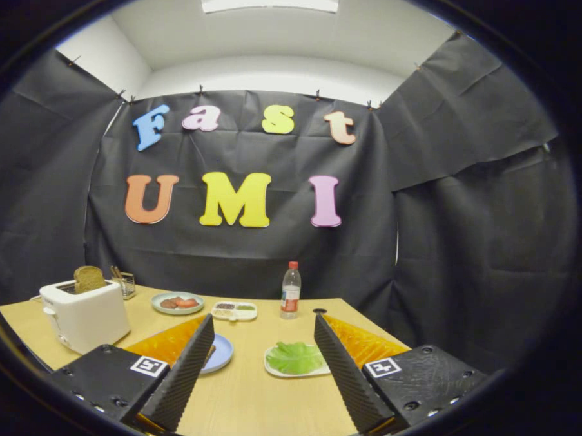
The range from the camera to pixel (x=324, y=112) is 111.1 cm.
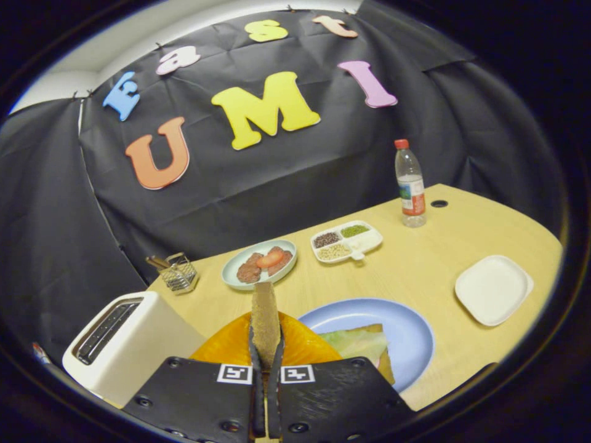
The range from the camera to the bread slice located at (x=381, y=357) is 14.4 cm.
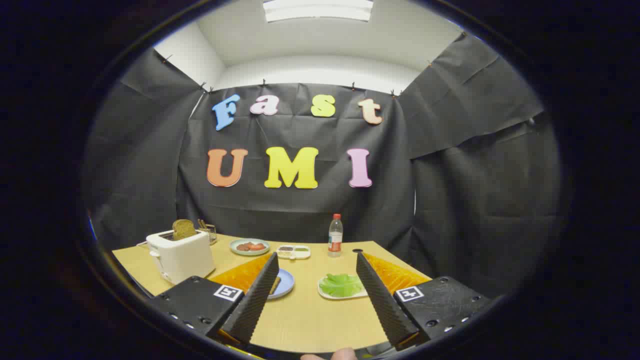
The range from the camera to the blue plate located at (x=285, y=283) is 38.0 cm.
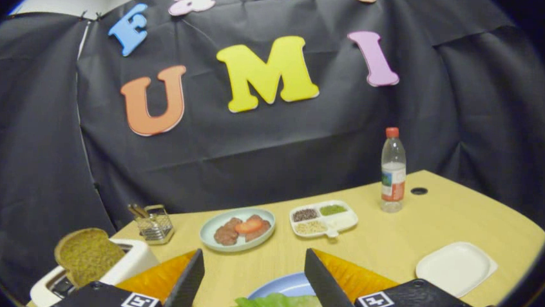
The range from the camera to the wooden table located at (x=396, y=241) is 32.6 cm.
